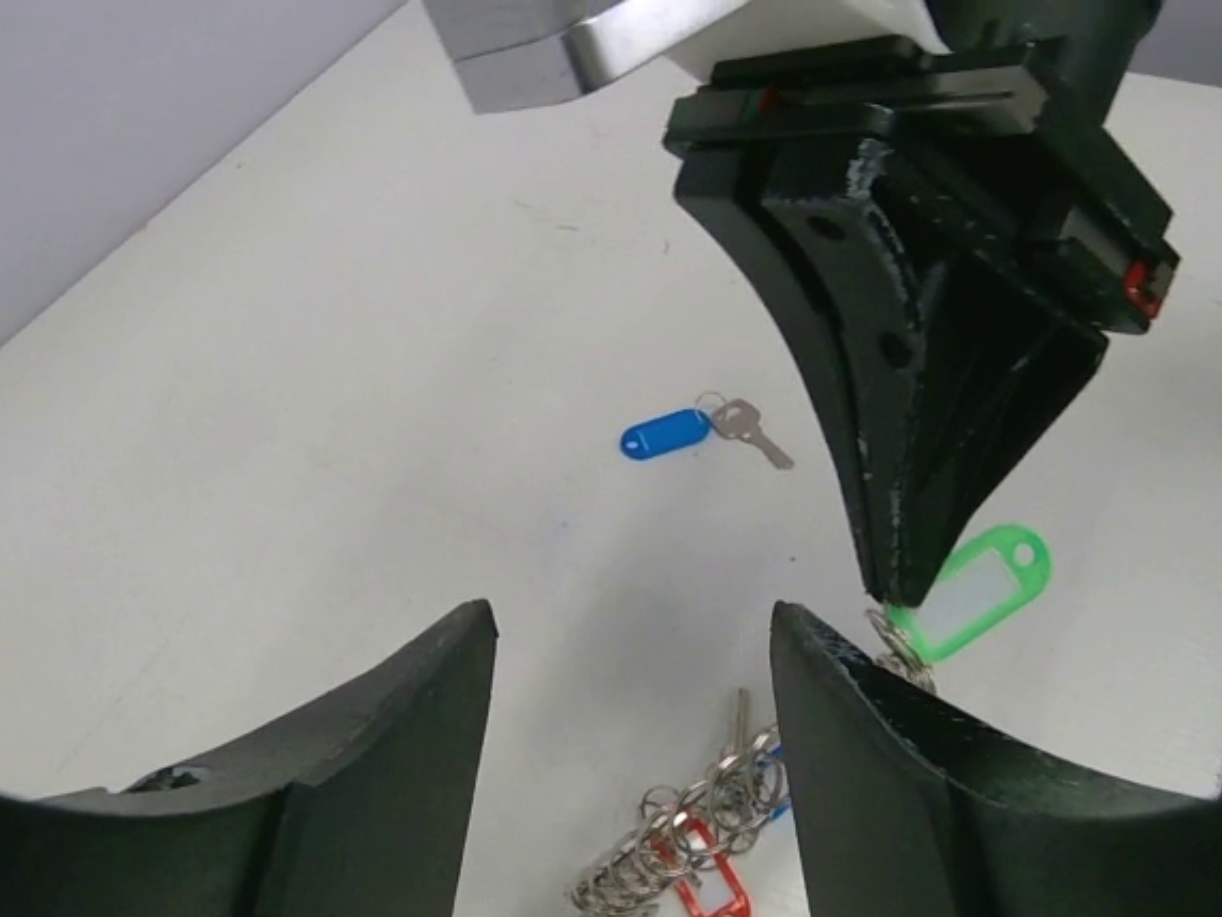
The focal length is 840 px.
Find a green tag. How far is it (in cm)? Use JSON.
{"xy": [997, 574], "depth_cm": 21.9}
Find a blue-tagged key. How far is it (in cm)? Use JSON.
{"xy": [672, 431], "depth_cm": 43.8}
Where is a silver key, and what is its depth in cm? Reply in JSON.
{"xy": [734, 421], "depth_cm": 44.0}
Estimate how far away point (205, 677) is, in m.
0.388
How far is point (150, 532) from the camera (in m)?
0.436
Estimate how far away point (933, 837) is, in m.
0.068
